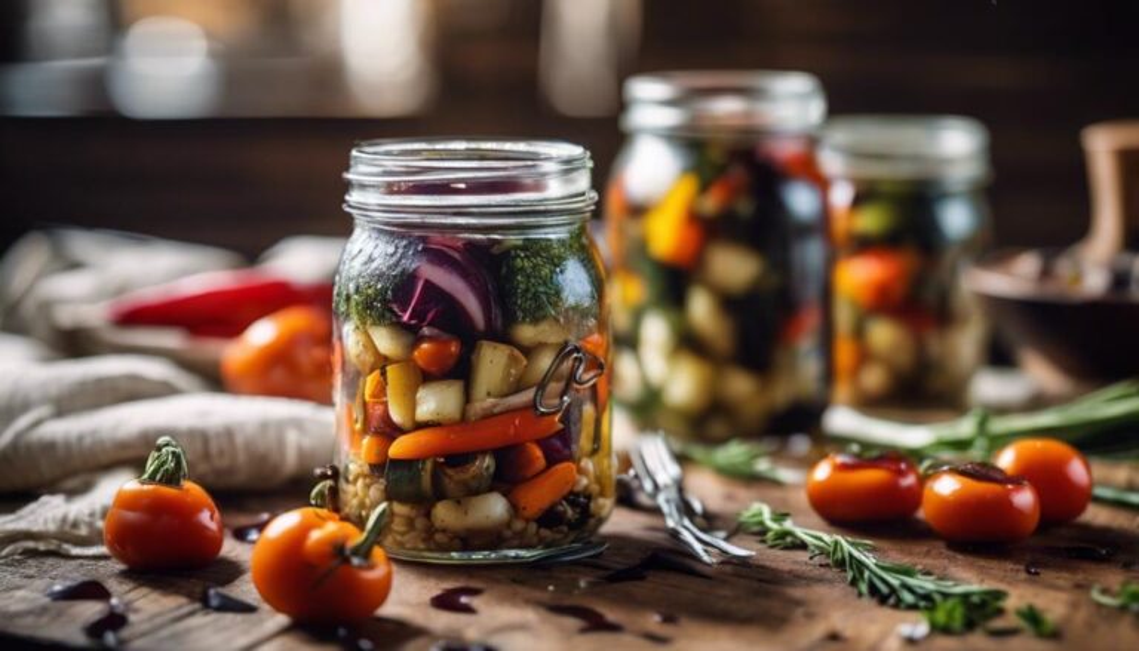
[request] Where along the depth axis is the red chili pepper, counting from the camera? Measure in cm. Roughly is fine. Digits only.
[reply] 98
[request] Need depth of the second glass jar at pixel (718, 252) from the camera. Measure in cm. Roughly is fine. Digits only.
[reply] 88
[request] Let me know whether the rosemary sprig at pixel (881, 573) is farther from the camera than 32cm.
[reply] yep
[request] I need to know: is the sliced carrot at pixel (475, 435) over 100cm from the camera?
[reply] nope
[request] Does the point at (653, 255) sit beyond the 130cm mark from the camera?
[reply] nope
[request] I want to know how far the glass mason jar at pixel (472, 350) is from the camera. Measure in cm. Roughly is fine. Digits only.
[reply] 71
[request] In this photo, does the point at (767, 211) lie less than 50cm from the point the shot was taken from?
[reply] nope
